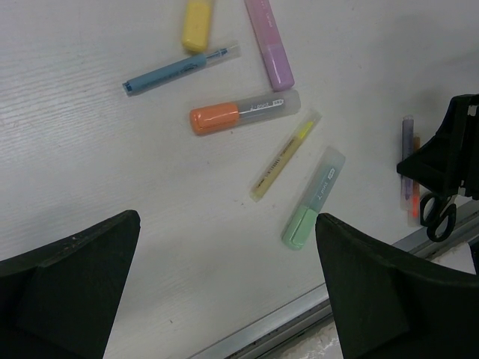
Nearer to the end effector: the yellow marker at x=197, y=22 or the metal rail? the yellow marker
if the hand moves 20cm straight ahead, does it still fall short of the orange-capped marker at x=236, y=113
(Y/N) N
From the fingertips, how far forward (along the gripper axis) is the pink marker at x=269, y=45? 21cm
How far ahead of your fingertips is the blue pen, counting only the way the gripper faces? 17cm
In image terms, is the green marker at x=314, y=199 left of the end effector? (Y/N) N
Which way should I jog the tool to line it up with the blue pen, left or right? left
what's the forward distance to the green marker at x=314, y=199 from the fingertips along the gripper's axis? 10cm
